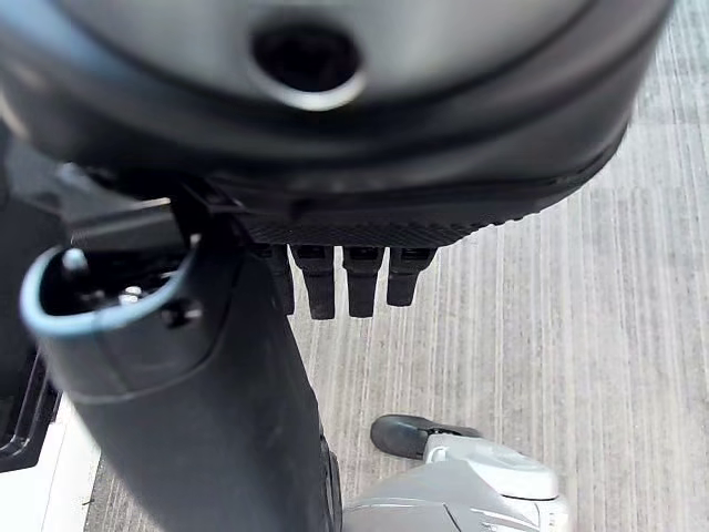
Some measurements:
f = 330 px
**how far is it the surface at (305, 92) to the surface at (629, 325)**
72.2 cm

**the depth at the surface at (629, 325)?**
57.4 cm

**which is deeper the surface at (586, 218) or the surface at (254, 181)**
the surface at (586, 218)

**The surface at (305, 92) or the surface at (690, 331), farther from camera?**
the surface at (690, 331)

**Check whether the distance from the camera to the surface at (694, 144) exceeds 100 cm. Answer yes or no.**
no

